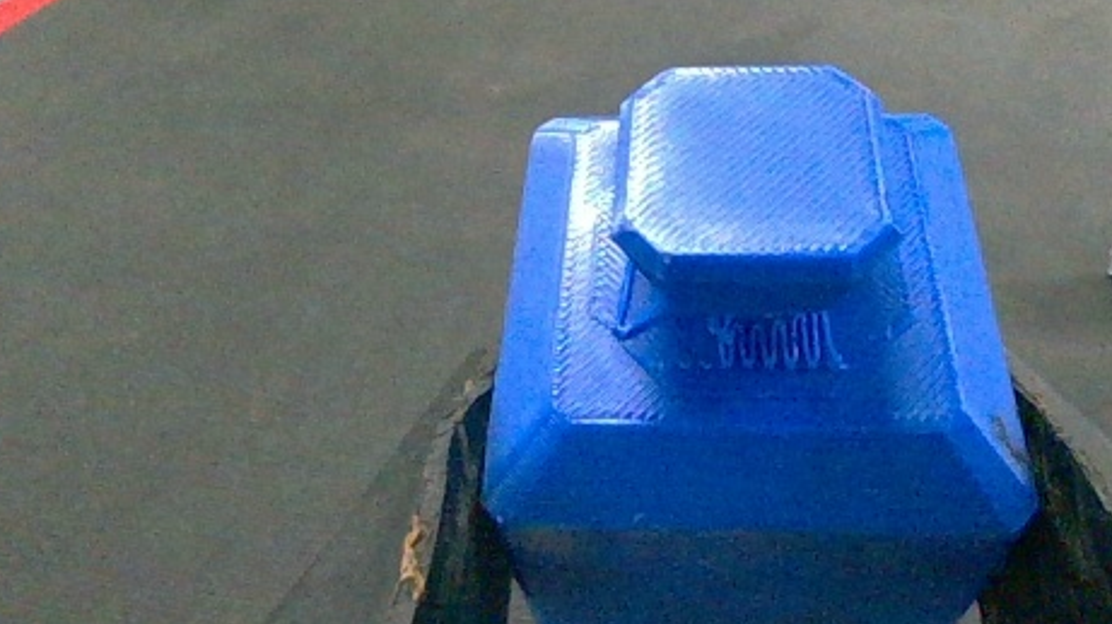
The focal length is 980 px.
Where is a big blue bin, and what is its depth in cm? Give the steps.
Position in the image: (761, 485)
Opposite edges: (495, 391), (1009, 391)
Size in pixels = 1009 - 495 = 514 px
Actual size ≈ 4.1 cm
Depth = focal length · actual size / size in pixels = 980 · 4.1 / 514 = 7.8 cm
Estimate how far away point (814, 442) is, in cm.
7.3
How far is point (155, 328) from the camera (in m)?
0.45
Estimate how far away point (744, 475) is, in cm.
7.4
